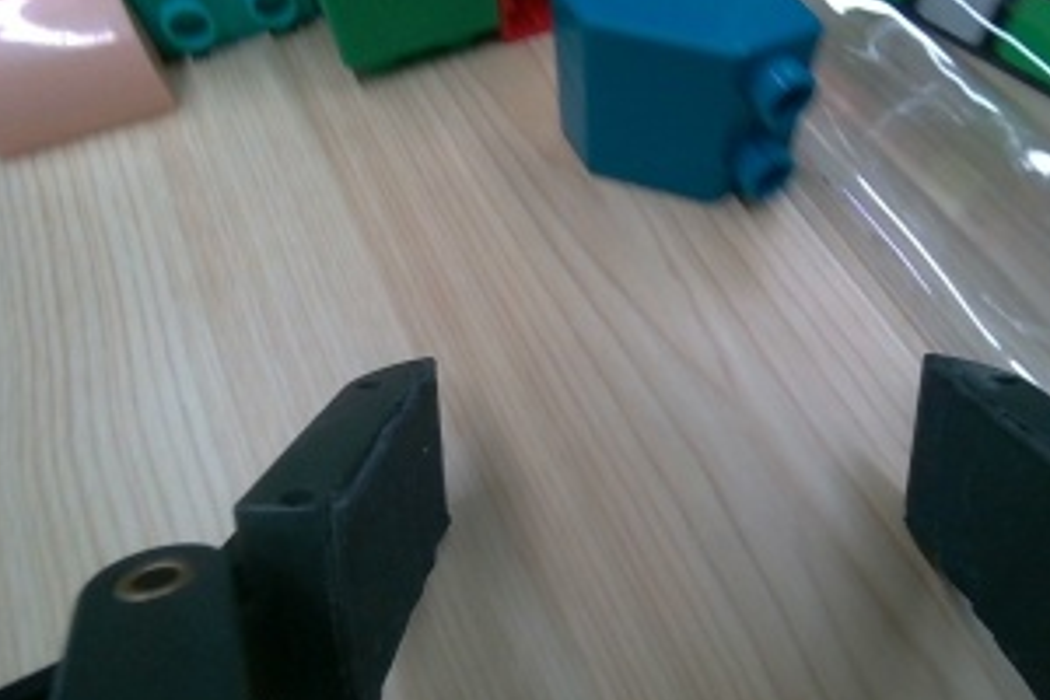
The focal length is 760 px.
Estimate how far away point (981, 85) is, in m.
0.148
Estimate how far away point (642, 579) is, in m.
0.101
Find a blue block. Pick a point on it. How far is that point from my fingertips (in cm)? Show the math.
Where the fingertips would meet: at (675, 398), depth ≈ 11.2 cm
Blue block: at (684, 33), depth ≈ 10.9 cm
Forward = object depth - fingertip depth = 10.9 - 11.2 = -0.3 cm
Right of the fingertips ≈ 0.1 cm
Down from the fingertips ≈ -5.3 cm
Total distance = √(forward² + right² + down²) = √((-0.3)² + 0.1² + (-5.3)²) = 5.3 cm
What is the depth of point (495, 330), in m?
0.120
